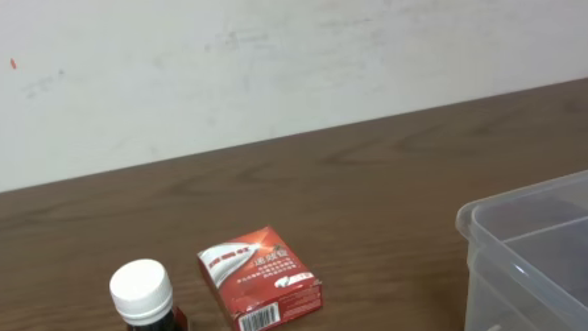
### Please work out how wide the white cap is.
About 0.028 m.

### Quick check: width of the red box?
About 0.067 m.

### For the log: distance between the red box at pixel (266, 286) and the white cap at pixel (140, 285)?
About 0.120 m.

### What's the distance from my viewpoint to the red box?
About 0.315 m.

